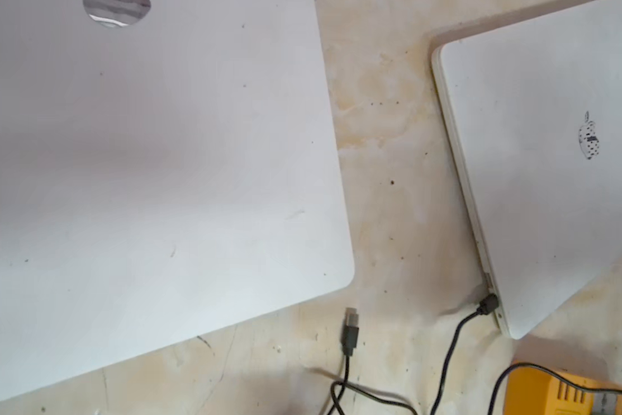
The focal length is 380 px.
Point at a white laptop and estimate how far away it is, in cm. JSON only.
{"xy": [547, 87], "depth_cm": 30.0}
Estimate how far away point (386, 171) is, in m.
0.246
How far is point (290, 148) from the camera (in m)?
0.201
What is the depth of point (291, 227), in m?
0.200
